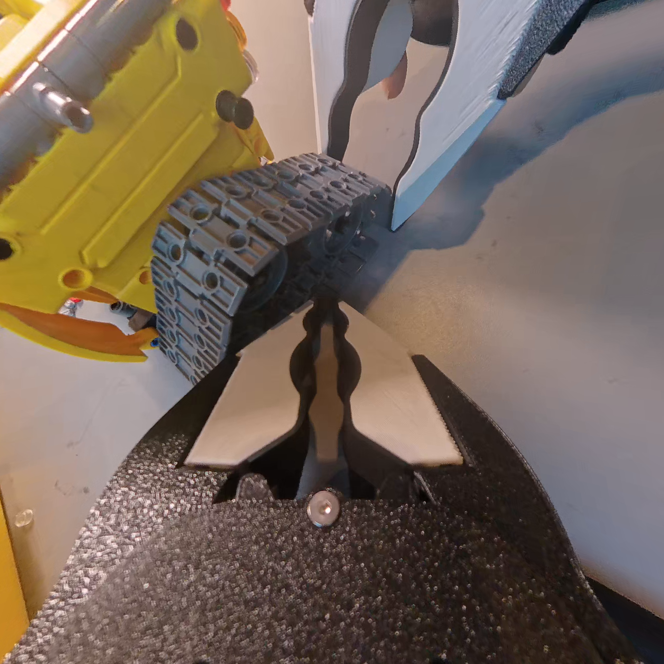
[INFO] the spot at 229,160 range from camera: 9.6 centimeters
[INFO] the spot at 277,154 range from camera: 18.7 centimeters
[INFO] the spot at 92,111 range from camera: 6.1 centimeters
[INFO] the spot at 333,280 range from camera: 15.0 centimeters
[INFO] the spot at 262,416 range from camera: 7.5 centimeters
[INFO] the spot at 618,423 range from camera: 11.9 centimeters
